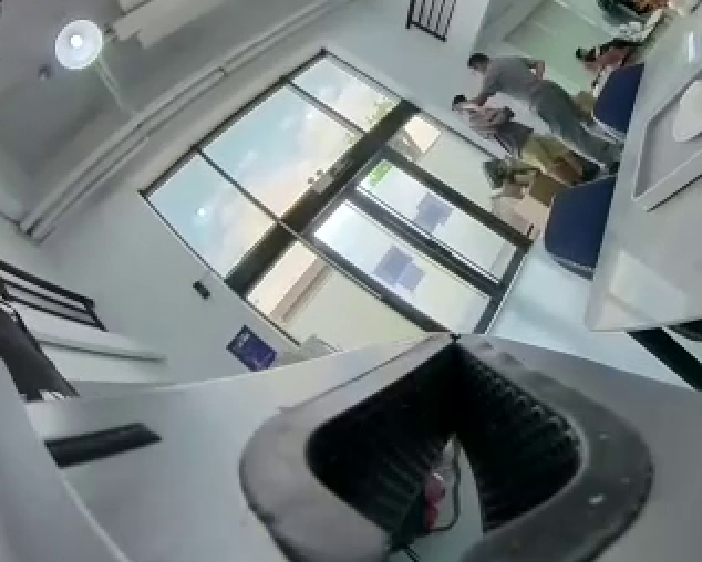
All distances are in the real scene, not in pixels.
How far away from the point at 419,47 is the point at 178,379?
5.251m

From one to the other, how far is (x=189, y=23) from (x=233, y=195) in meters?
2.224

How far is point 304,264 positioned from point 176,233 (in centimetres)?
156.9

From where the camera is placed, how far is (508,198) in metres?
3.356

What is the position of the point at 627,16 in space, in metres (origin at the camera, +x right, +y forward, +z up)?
(4.186, 2.894, 3.968)

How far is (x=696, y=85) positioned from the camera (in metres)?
0.283

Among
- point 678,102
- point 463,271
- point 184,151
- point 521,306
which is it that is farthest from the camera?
point 184,151

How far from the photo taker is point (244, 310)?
142.28 inches

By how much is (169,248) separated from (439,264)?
3004 millimetres

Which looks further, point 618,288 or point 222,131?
point 222,131

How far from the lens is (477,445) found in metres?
0.106

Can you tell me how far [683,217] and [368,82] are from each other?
4.888 meters

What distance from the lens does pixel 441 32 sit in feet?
13.462

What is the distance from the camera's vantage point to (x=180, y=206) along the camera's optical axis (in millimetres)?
4059

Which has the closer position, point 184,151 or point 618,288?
point 618,288

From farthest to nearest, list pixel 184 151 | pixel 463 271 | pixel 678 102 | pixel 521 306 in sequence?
1. pixel 184 151
2. pixel 463 271
3. pixel 521 306
4. pixel 678 102

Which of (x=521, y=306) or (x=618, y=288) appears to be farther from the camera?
(x=521, y=306)

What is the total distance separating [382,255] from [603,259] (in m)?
3.346

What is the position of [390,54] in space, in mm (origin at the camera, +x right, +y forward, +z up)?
(427, 4176, 3283)

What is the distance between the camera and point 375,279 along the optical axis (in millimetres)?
3785

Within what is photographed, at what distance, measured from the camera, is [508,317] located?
3.401 metres

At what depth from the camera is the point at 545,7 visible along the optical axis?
376.7 centimetres

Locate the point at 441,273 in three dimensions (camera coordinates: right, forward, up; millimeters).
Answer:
(1003, 3746, 62)
